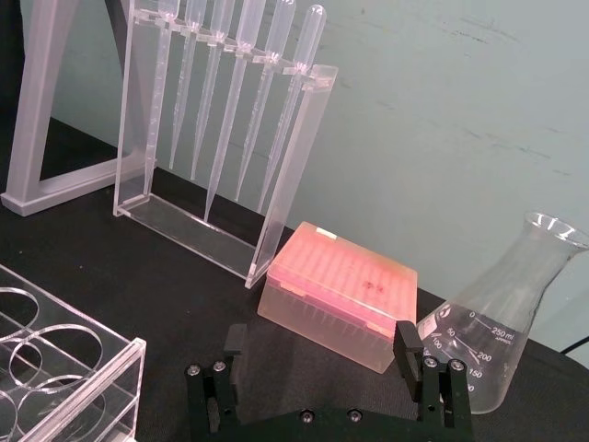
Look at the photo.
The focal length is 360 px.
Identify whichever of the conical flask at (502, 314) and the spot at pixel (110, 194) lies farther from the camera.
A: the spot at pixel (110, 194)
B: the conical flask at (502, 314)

A

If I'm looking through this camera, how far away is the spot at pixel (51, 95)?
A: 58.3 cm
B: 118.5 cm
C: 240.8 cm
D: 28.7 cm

D

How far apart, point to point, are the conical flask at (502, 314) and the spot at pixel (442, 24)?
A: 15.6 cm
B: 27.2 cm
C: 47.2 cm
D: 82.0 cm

C

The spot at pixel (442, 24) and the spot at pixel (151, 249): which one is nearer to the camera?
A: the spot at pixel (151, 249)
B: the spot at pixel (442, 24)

A

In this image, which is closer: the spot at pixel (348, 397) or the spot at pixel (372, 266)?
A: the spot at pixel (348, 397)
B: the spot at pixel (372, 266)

A

